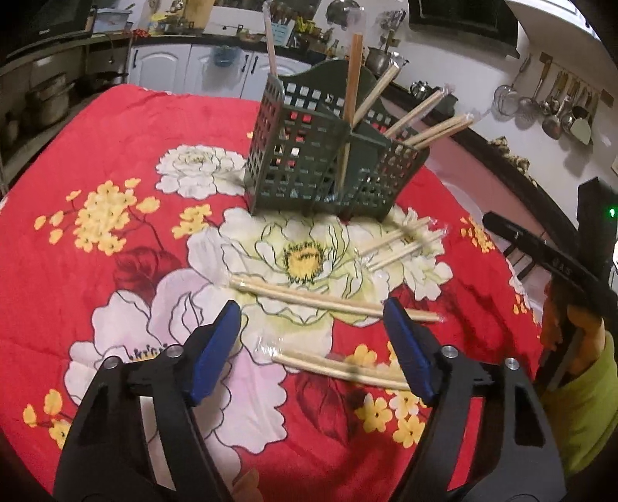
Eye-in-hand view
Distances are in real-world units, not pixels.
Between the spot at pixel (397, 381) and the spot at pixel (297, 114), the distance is 211mm.
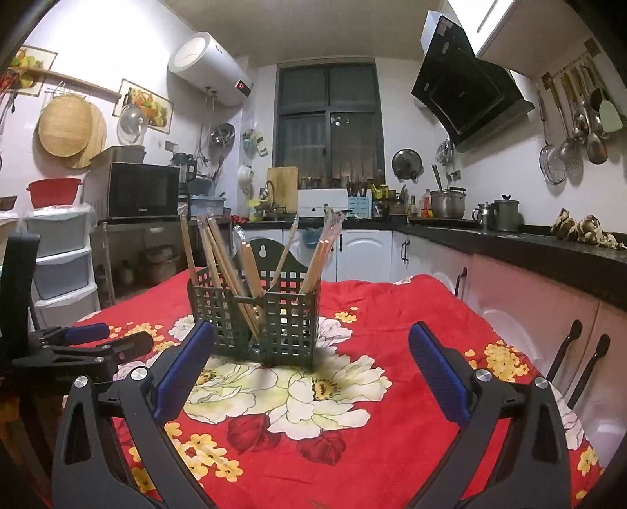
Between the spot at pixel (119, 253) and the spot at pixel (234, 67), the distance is 1708mm.
